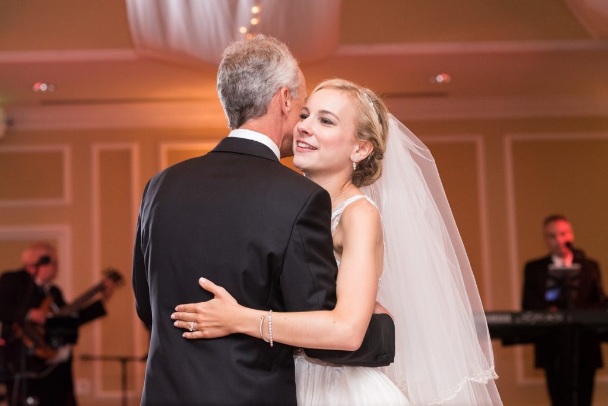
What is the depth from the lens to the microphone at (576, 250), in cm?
599.2
